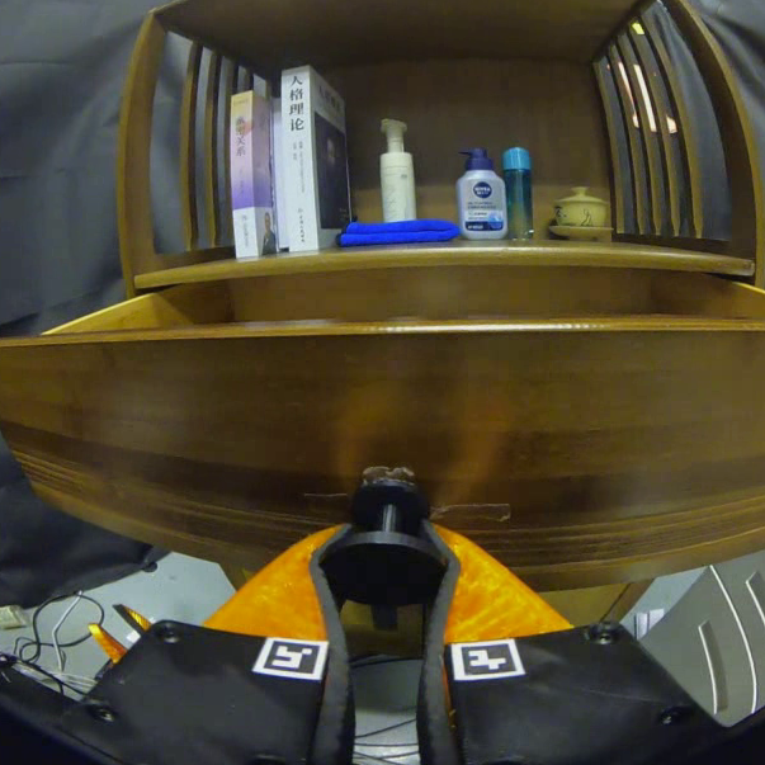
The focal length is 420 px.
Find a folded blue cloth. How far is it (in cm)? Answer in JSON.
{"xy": [397, 232], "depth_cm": 45.4}
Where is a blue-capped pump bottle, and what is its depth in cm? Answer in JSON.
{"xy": [481, 198], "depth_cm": 47.2}
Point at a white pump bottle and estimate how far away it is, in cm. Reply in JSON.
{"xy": [397, 173], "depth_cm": 47.6}
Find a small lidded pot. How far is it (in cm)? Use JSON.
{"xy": [581, 213], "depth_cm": 46.6}
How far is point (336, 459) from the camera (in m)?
0.158
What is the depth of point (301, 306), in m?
0.430
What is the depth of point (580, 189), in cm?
47.8
